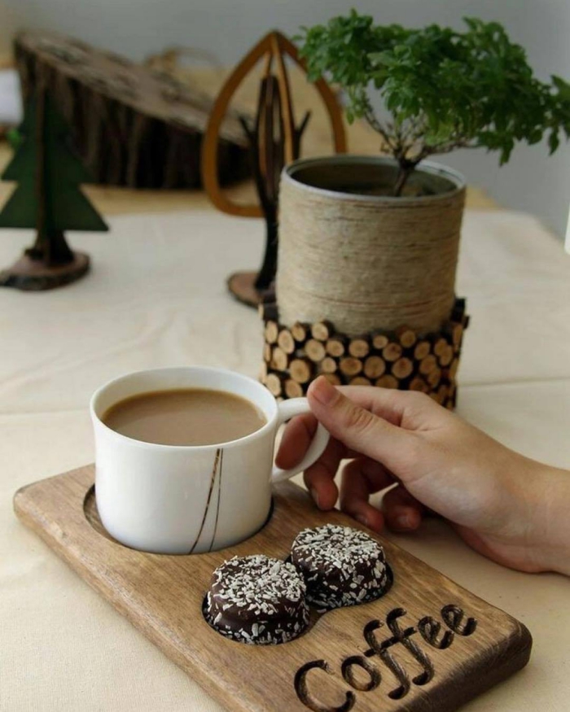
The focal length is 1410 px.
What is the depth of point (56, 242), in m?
1.073
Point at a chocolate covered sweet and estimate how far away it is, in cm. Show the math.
Pixel: (257, 600)
Opposite edges: (208, 592), (308, 609)
Span in pixels = √((308 − 208)² + (609 − 592)²) = 101 px
Actual span ≈ 4.5 cm
Depth = focal length × actual span / span in pixels = 1410 × 4.5 / 101 = 62.8 cm
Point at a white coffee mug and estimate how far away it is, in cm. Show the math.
Pixel: (190, 473)
Opposite edges: (95, 495), (326, 432)
Span in pixels = √((326 − 95)² + (495 − 432)²) = 239 px
Actual span ≈ 11.4 cm
Depth = focal length × actual span / span in pixels = 1410 × 11.4 / 239 = 67.3 cm
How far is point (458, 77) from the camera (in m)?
0.762
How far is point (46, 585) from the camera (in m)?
0.688
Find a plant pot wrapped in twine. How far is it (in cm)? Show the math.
Pixel: (367, 245)
Opposite edges: (279, 238), (457, 251)
Span in pixels = √((457 − 279)² + (251 − 238)²) = 178 px
Actual span ≈ 10.2 cm
Depth = focal length × actual span / span in pixels = 1410 × 10.2 / 178 = 80.8 cm
